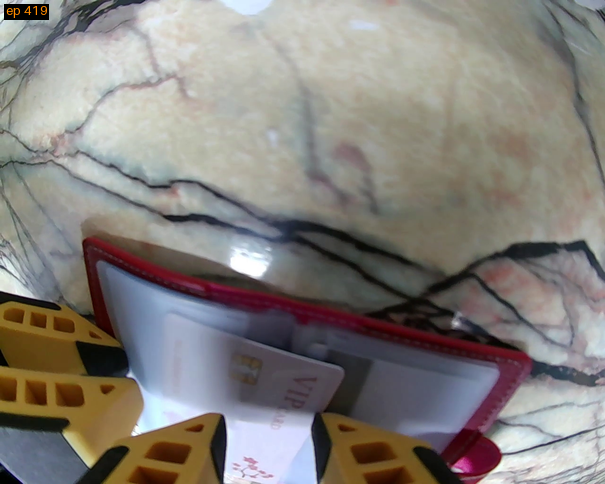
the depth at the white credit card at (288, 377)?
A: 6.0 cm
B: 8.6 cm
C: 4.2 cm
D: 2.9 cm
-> B
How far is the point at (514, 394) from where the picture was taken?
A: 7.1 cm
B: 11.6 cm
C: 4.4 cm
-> A
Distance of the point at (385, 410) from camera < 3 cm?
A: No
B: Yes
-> A
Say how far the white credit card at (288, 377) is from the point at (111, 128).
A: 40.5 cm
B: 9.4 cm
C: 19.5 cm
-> B
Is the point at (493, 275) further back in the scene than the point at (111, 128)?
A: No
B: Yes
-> A
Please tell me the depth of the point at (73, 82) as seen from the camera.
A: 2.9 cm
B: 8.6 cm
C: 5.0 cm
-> B
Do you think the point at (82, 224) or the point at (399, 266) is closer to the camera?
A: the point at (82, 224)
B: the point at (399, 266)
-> B
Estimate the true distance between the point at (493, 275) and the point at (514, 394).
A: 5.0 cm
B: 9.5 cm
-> A
